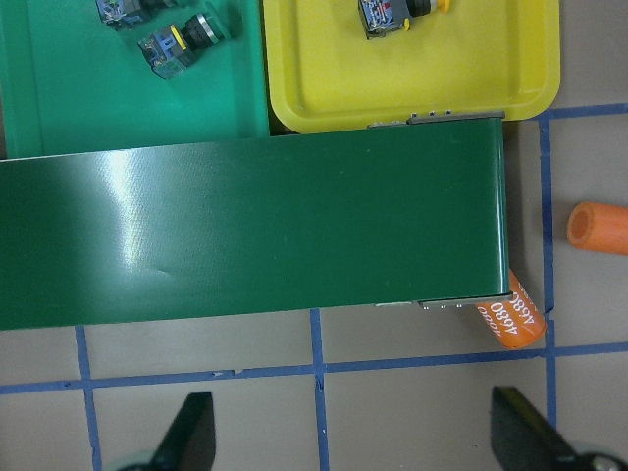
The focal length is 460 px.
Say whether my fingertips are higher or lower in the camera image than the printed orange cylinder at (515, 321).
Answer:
lower
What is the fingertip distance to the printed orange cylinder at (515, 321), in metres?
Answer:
approximately 0.307 metres
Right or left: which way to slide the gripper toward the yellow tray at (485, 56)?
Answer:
right
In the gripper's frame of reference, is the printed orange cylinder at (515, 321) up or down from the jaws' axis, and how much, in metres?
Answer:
down: 0.048 metres
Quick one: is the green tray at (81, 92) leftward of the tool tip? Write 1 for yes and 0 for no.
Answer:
1
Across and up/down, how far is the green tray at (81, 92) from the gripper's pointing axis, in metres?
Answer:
left: 0.244 metres, up: 0.166 metres
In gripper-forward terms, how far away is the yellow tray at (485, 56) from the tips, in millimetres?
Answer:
approximately 301 millimetres
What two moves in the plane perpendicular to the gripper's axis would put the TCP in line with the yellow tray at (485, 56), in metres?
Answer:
right: 0.149 metres, up: 0.198 metres
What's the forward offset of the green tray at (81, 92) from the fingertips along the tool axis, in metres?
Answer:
approximately 0.308 metres
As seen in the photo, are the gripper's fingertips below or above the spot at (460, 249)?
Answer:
below
